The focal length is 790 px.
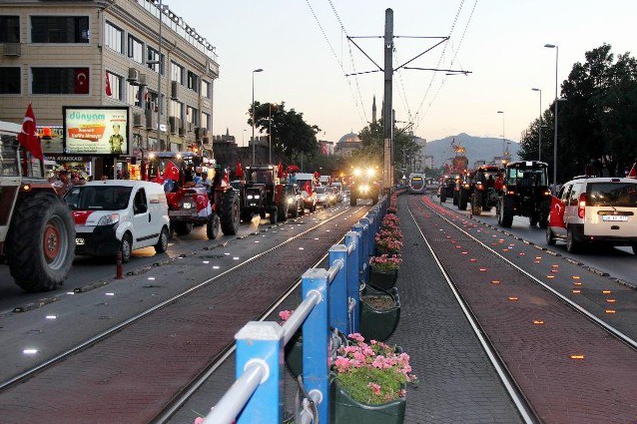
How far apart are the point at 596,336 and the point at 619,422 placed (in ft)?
11.1

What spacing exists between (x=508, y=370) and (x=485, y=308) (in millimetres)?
3747

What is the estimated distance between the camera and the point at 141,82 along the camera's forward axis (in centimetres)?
4971

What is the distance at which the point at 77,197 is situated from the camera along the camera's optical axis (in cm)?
1768

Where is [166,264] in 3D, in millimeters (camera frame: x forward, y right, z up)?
(16513, -3196, -1111)

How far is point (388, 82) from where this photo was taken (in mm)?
26334

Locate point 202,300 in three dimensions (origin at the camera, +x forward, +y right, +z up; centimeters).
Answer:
(1164, -172, -131)

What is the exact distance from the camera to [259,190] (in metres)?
33.3

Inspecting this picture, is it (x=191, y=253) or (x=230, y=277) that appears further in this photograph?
(x=191, y=253)

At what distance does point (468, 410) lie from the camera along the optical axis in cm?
614

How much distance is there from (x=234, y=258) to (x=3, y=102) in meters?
31.2

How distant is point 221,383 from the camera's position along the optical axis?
6990 millimetres

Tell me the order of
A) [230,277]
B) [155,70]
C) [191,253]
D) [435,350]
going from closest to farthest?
[435,350] < [230,277] < [191,253] < [155,70]

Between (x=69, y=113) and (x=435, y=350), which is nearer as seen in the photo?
(x=435, y=350)

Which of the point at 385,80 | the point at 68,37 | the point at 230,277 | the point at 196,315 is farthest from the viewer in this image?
the point at 68,37

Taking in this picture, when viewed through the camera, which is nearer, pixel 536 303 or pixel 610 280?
pixel 536 303

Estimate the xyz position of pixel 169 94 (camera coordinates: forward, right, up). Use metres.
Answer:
(57.74, -10.97, 8.65)

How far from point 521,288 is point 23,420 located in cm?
921

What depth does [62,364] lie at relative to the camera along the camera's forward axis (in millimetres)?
7603

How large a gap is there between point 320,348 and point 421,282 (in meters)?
10.1

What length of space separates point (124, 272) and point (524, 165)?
22.3 metres

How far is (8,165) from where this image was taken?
1166 cm

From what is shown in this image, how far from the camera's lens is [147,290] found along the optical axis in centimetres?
1267
